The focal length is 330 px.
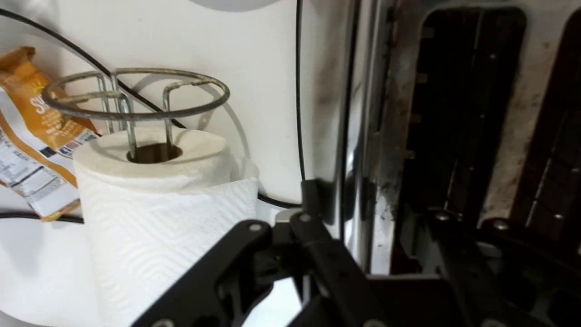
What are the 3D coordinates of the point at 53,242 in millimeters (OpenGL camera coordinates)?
(-281, -91, -393)

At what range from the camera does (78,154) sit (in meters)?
0.257

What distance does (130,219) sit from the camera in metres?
0.247

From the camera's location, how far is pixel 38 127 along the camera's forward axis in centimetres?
28.8

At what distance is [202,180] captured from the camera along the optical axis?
10.26 inches

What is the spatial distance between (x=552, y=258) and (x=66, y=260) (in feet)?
1.548

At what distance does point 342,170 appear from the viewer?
14.0cm

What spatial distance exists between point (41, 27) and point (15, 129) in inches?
3.61

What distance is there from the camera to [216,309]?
8.4 centimetres

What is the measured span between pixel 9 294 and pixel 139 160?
34.1 cm

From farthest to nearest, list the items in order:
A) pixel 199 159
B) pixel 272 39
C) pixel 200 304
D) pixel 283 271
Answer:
pixel 272 39
pixel 199 159
pixel 283 271
pixel 200 304

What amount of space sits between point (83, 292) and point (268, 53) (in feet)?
1.256

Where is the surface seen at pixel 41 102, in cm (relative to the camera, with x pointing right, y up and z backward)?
(-21.3, 5.3, -28.3)

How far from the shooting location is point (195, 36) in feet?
0.949

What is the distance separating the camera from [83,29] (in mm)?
291

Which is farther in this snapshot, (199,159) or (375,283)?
(199,159)

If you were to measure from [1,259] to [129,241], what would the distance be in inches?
11.13

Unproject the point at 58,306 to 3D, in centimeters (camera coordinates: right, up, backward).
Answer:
(-30.8, -18.7, -44.0)

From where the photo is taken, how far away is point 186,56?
0.973 feet

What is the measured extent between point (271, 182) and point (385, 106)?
22.7cm

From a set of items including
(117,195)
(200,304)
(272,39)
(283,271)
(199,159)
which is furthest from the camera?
(272,39)

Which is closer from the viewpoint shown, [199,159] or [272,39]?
[199,159]
